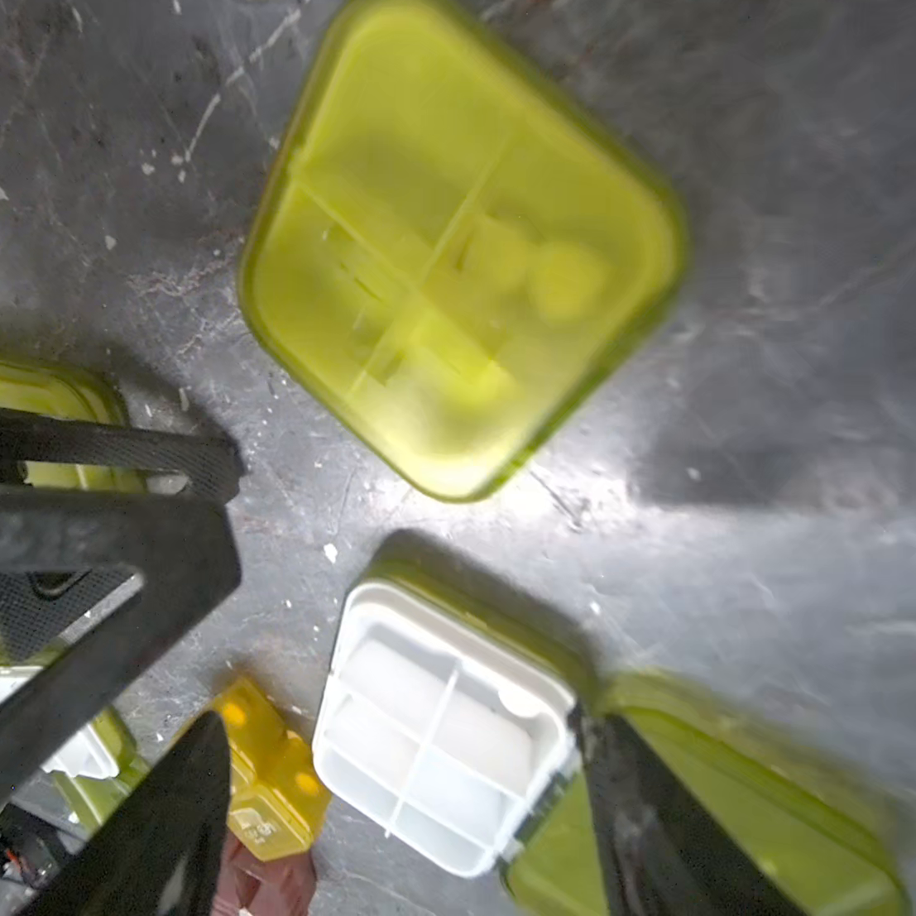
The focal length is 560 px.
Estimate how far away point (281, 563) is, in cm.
18.4
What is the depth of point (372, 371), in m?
0.120
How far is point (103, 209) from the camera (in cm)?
15.7
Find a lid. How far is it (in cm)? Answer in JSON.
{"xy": [466, 248], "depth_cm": 10.1}
